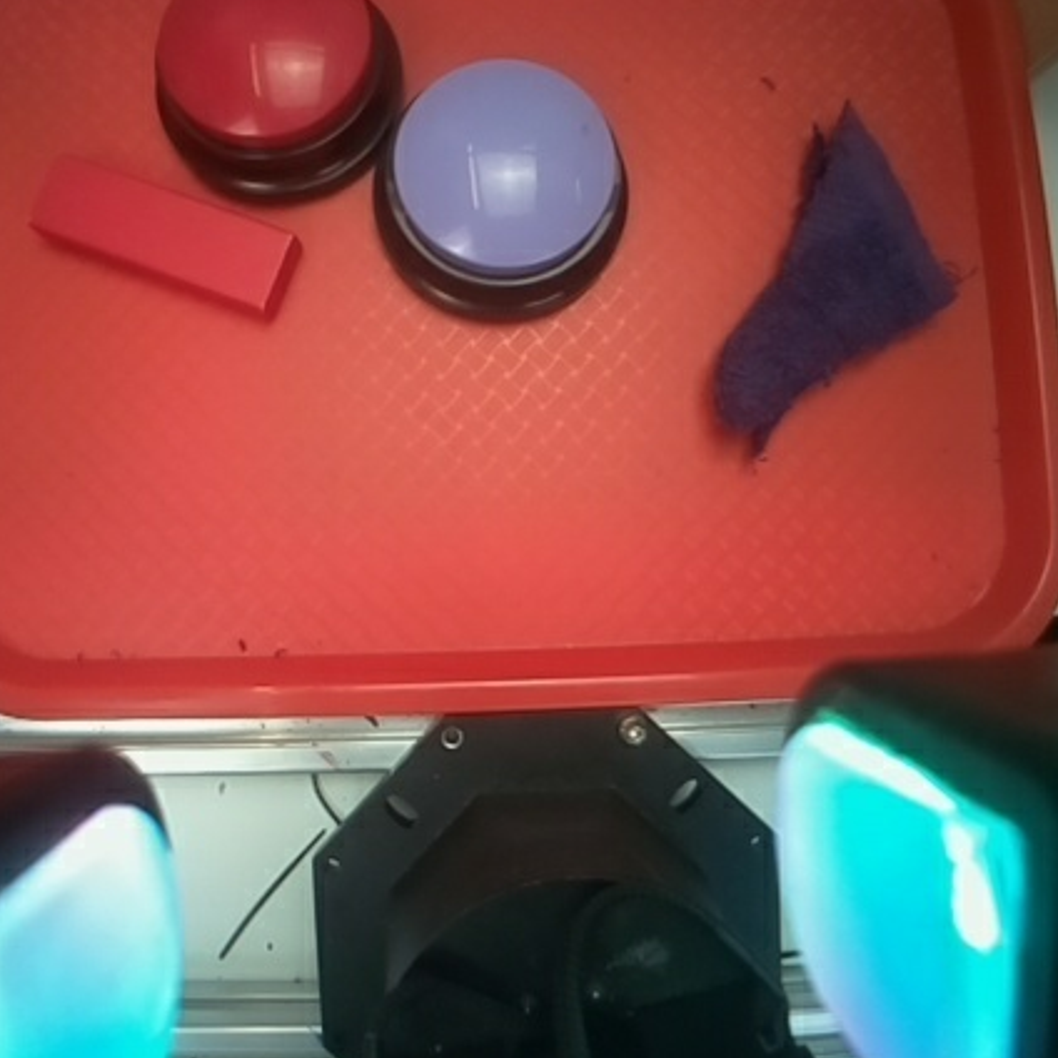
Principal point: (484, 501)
Q: Using the camera axes x right, y up, z backward, what are the x, y, z coordinates of the rag in cm?
A: 12.1, 7.8, -28.1
Q: Give three numbers, x, y, z, in cm: the position of the lavender button relative to the camera, with axes x right, y up, z backward.
A: 0.6, 10.4, -26.2
